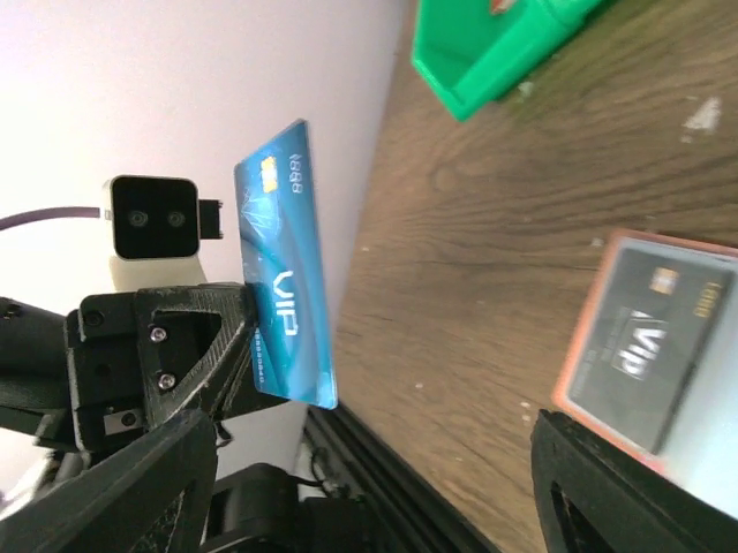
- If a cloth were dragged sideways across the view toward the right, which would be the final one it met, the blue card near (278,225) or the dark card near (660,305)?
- the dark card
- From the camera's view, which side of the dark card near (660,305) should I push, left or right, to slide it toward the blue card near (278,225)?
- right
